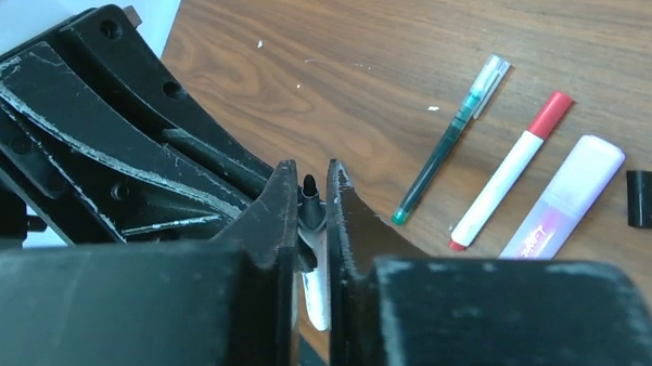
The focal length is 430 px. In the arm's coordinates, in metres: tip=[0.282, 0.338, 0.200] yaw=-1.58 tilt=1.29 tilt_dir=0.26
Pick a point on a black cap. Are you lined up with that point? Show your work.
Black cap: pixel (640, 181)
Going straight down, the gripper lands at: (504, 208)
Error right in the image ≈ 0.076 m
Error up in the image ≈ 0.008 m
Image right, in the arm's axes = (cos(yaw), sin(yaw)) = (cos(-1.58), sin(-1.58)) = (-0.009, -1.000)
Image up, in the arm's axes = (-sin(yaw), cos(yaw)) = (1.000, -0.009)
Move = error right · image right + error up · image up = 0.076 · (-0.009, -1.000) + 0.008 · (1.000, -0.009) = (0.007, -0.076) m
Target = tip + move = (0.282, 0.338) + (0.007, -0.076) = (0.289, 0.262) m
Distance to move = √(0.007² + (-0.076)²) = 0.076 m
Lined up (within 0.02 m)? 0.076 ≥ 0.02, so no
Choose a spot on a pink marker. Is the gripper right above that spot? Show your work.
Pink marker: pixel (592, 162)
Going straight down, the gripper lands at: (504, 208)
Error right in the image ≈ 0.057 m
Error up in the image ≈ 0.020 m
Image right, in the arm's axes = (cos(yaw), sin(yaw)) = (cos(-1.58), sin(-1.58)) = (-0.009, -1.000)
Image up, in the arm's axes = (-sin(yaw), cos(yaw)) = (1.000, -0.009)
Move = error right · image right + error up · image up = 0.057 · (-0.009, -1.000) + 0.020 · (1.000, -0.009) = (0.019, -0.057) m
Target = tip + move = (0.282, 0.338) + (0.019, -0.057) = (0.301, 0.281) m
Distance to move = √(0.019² + (-0.057)²) = 0.060 m
Lined up (within 0.02 m)? 0.060 ≥ 0.02, so no
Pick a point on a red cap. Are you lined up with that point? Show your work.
Red cap: pixel (559, 103)
Going straight down, the gripper lands at: (504, 208)
Error right in the image ≈ 0.044 m
Error up in the image ≈ 0.059 m
Image right, in the arm's axes = (cos(yaw), sin(yaw)) = (cos(-1.58), sin(-1.58)) = (-0.009, -1.000)
Image up, in the arm's axes = (-sin(yaw), cos(yaw)) = (1.000, -0.009)
Move = error right · image right + error up · image up = 0.044 · (-0.009, -1.000) + 0.059 · (1.000, -0.009) = (0.059, -0.045) m
Target = tip + move = (0.282, 0.338) + (0.059, -0.045) = (0.341, 0.293) m
Distance to move = √(0.059² + (-0.045)²) = 0.074 m
Lined up (within 0.02 m)? 0.074 ≥ 0.02, so no
